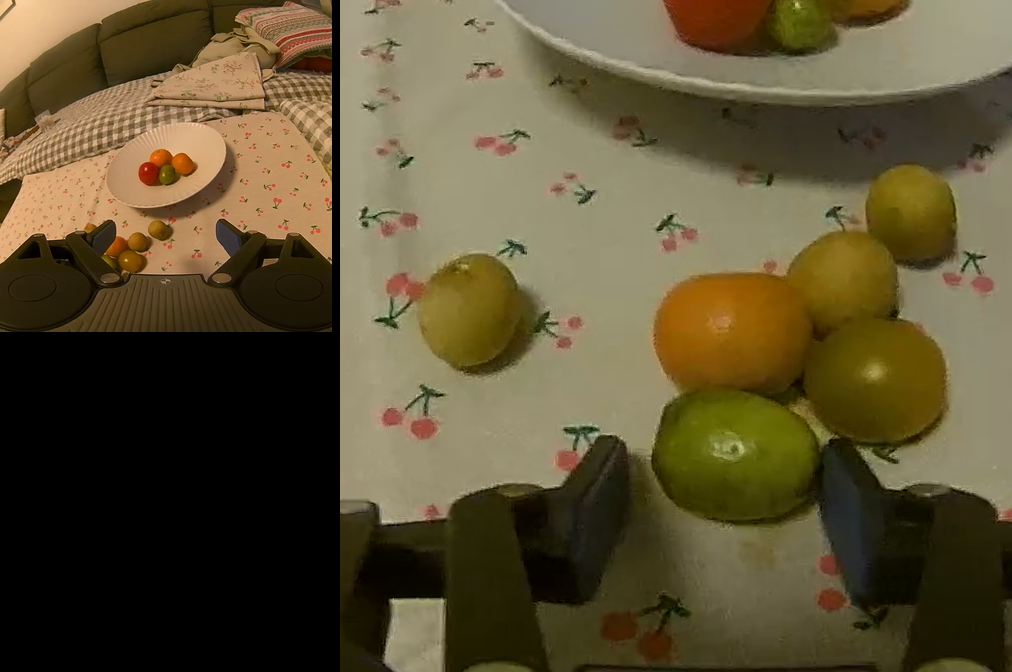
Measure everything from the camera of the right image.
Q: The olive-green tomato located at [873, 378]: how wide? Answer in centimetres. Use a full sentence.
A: The estimated width of the olive-green tomato located at [873, 378] is 3.4 centimetres.
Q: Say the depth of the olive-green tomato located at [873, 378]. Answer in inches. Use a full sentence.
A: Along the camera's viewing axis, the olive-green tomato located at [873, 378] is 6.6 inches out.
